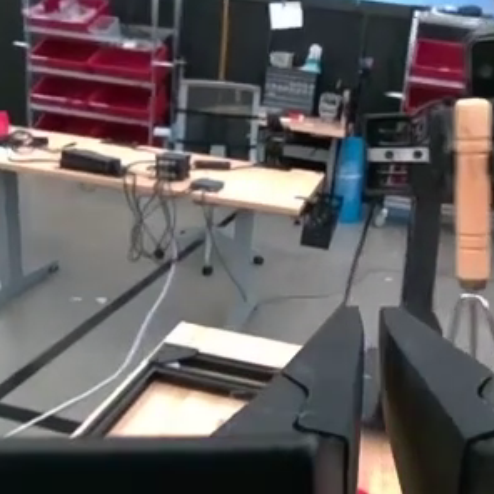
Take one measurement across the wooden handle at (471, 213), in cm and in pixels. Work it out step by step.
True size ≈ 9.8 cm
Edges: (471, 99), (471, 287)
Size in the image = 287 - 99 = 188 px
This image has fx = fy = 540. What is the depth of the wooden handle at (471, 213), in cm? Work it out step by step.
Depth = focal length × true size / size in the image = 540 × 9.8 / 188 = 28.1 cm
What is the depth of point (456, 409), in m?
0.065
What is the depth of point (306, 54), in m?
5.073
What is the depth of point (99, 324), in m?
2.653
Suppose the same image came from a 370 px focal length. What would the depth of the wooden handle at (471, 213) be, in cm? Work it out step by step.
Depth = focal length × true size / size in the image = 370 × 9.8 / 188 = 19.3 cm
